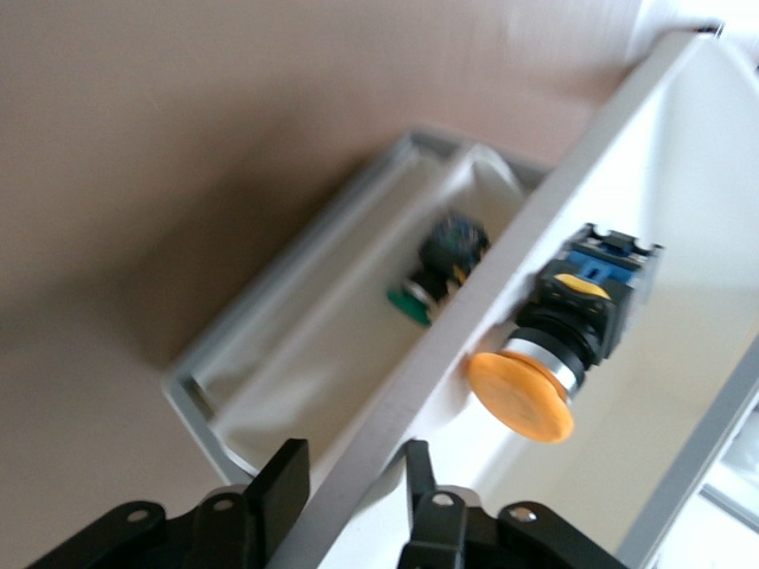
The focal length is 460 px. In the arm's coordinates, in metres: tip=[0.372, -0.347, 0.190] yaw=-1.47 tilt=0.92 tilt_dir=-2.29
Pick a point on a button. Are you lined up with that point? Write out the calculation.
Button: at (552, 357)
Where the gripper would land, going straight down: (354, 463)
Gap right in the image ≈ 0.057 m
Gap up in the image ≈ 0.040 m
Image right, in the arm's axes = (cos(yaw), sin(yaw)) = (cos(-1.47), sin(-1.47)) = (0.101, -0.995)
Image up, in the arm's axes = (-sin(yaw), cos(yaw)) = (0.995, 0.101)
Move = gap right × image right + gap up × image up = 0.057 × (0.101, -0.995) + 0.040 × (0.995, 0.101) = (0.046, -0.053) m
New position = tip + move = (0.372, -0.347) + (0.046, -0.053) = (0.418, -0.400) m
Length of the move = √(0.046² + (-0.053)²) = 0.070 m
Lined up (within 0.02 m)? 0.070 ≥ 0.02, so no
